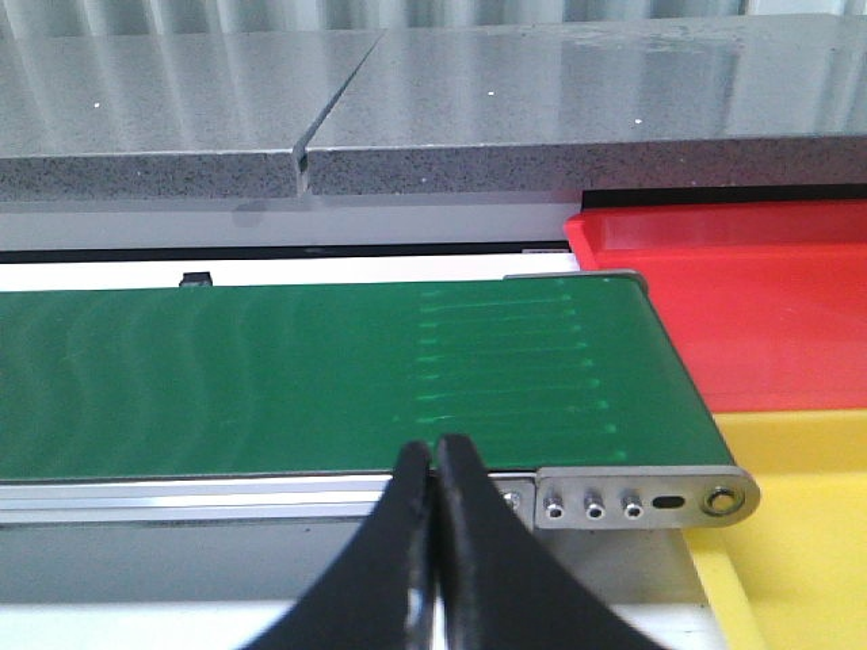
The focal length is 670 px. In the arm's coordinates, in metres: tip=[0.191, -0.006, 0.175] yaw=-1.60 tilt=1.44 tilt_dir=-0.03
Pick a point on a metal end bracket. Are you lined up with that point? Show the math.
Metal end bracket: pixel (644, 499)
Going straight down, the gripper lands: below the picture
Gap right in the picture ≈ 0.073 m
Gap up in the picture ≈ 0.097 m
Picture right, in the arm's axes = (cos(yaw), sin(yaw)) = (cos(-1.60), sin(-1.60)) = (-0.029, -1.000)
Picture up, in the arm's axes = (-sin(yaw), cos(yaw)) = (1.000, -0.029)
Move = gap right × picture right + gap up × picture up = 0.073 × (-0.029, -1.000) + 0.097 × (1.000, -0.029) = (0.095, -0.076) m
New position = tip + move = (0.191, -0.006) + (0.095, -0.076) = (0.286, -0.082) m
Distance to move = √(0.095² + (-0.076)²) = 0.122 m
Lined up (within 0.02 m)? 0.122 ≥ 0.02, so no
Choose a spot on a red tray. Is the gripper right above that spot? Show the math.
Red tray: pixel (759, 312)
Going straight down, the gripper lands: below the picture
Gap right in the picture ≈ 0.220 m
Gap up in the picture ≈ 0.324 m
Picture right, in the arm's axes = (cos(yaw), sin(yaw)) = (cos(-1.60), sin(-1.60)) = (-0.029, -1.000)
Picture up, in the arm's axes = (-sin(yaw), cos(yaw)) = (1.000, -0.029)
Move = gap right × picture right + gap up × picture up = 0.220 × (-0.029, -1.000) + 0.324 × (1.000, -0.029) = (0.318, -0.229) m
New position = tip + move = (0.191, -0.006) + (0.318, -0.229) = (0.509, -0.235) m
Distance to move = √(0.318² + (-0.229)²) = 0.392 m
Lined up (within 0.02 m)? 0.392 ≥ 0.02, so no
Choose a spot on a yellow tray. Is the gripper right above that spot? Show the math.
Yellow tray: pixel (799, 542)
Going straight down, the gripper lands: below the picture
Gap right in the picture ≈ 0.157 m
Gap up in the picture ≈ 0.129 m
Picture right, in the arm's axes = (cos(yaw), sin(yaw)) = (cos(-1.60), sin(-1.60)) = (-0.029, -1.000)
Picture up, in the arm's axes = (-sin(yaw), cos(yaw)) = (1.000, -0.029)
Move = gap right × picture right + gap up × picture up = 0.157 × (-0.029, -1.000) + 0.129 × (1.000, -0.029) = (0.124, -0.161) m
New position = tip + move = (0.191, -0.006) + (0.124, -0.161) = (0.315, -0.167) m
Distance to move = √(0.124² + (-0.161)²) = 0.203 m
Lined up (within 0.02 m)? 0.203 ≥ 0.02, so no
